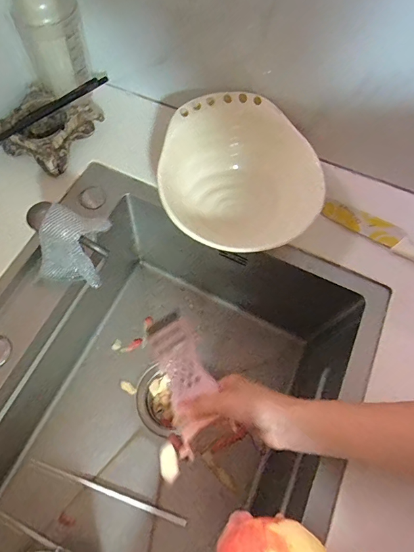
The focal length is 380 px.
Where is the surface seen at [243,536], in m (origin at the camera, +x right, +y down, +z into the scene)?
(0.020, 0.152, 0.247)

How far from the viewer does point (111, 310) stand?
0.68 meters

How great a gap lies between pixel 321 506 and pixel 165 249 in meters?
0.40

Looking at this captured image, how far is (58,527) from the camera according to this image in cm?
55.7

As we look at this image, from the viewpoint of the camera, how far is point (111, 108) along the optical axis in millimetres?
581

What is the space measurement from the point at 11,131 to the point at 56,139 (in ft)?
0.24

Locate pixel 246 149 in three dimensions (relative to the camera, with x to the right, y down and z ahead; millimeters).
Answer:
(54, -175, 516)

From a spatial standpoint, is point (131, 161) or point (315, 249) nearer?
point (315, 249)

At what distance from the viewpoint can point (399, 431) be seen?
0.38 m

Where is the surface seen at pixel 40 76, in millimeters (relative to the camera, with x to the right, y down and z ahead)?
(-250, -301, 524)

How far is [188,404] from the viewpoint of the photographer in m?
0.41

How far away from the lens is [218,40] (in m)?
0.48

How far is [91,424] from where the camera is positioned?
612 millimetres

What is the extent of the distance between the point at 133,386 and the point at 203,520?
205 millimetres

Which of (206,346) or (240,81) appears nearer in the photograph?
(240,81)

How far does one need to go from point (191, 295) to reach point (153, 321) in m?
0.08

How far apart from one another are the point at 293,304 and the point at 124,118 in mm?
397

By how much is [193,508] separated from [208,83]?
61.0 cm

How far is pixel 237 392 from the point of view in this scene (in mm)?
412

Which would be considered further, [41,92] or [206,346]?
[206,346]

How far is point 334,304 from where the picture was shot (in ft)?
1.81
